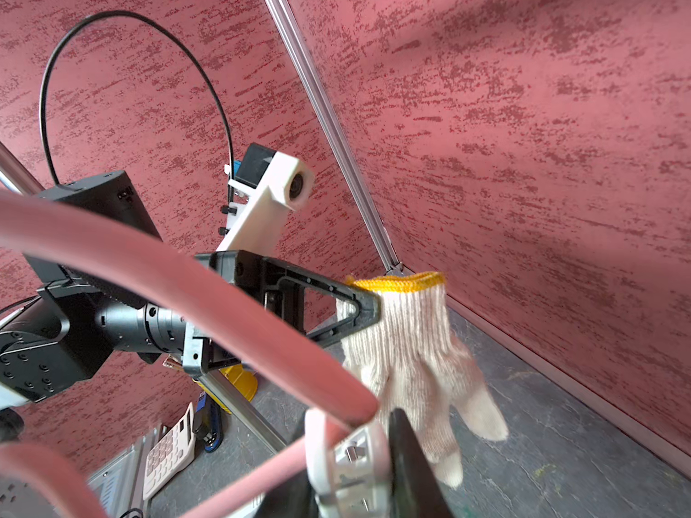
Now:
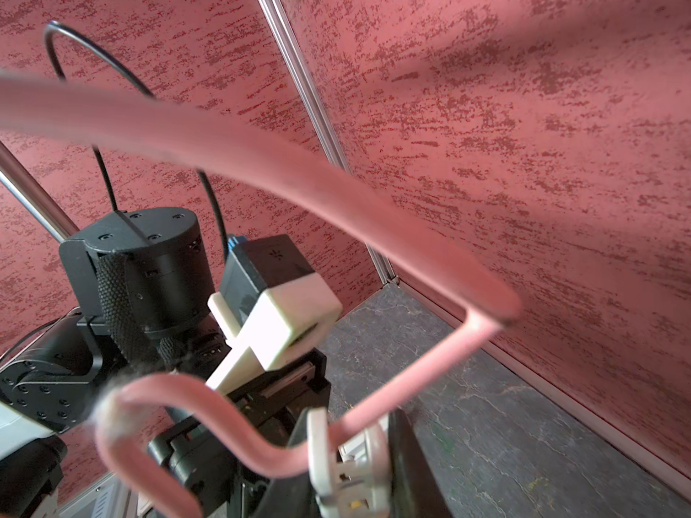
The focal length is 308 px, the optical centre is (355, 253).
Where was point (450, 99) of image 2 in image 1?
[454, 67]
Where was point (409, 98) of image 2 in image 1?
[411, 70]
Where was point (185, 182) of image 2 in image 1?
[182, 167]
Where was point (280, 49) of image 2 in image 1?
[277, 27]
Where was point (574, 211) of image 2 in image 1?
[588, 184]
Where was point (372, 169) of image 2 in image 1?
[374, 151]
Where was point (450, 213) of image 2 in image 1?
[454, 193]
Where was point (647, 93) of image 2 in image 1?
[674, 42]
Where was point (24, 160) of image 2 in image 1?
[18, 146]
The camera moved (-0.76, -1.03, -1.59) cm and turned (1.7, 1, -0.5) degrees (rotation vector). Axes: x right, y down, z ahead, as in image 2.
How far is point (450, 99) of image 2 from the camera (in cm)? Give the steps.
Match in image 1: (454, 67)
Lens distortion: small, but non-square pixels can throw off triangulation
Depth by eye: about 36.3 cm
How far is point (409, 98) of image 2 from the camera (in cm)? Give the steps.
Match in image 1: (411, 70)
Lens distortion: small, but non-square pixels can throw off triangulation
Depth by eye: about 42.6 cm
